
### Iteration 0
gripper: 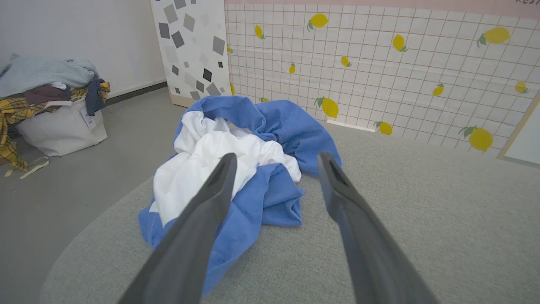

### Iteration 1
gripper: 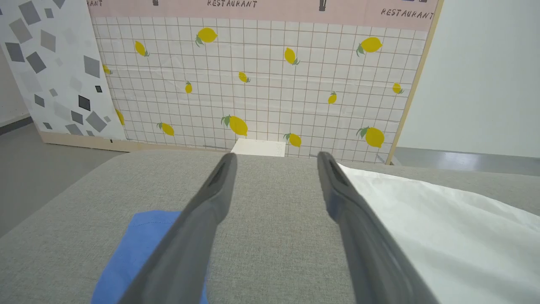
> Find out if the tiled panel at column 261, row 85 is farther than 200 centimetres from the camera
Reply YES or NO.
NO
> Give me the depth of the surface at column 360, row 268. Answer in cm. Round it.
7 centimetres
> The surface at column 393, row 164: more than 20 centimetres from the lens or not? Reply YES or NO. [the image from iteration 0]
YES
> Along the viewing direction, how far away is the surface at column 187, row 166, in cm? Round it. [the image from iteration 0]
24 centimetres
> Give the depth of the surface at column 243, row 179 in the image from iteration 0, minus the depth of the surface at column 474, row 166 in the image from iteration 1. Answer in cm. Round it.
-82 centimetres
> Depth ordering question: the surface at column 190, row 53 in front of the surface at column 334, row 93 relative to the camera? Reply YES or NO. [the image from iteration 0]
NO
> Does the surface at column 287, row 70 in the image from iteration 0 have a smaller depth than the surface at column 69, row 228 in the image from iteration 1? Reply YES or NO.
NO
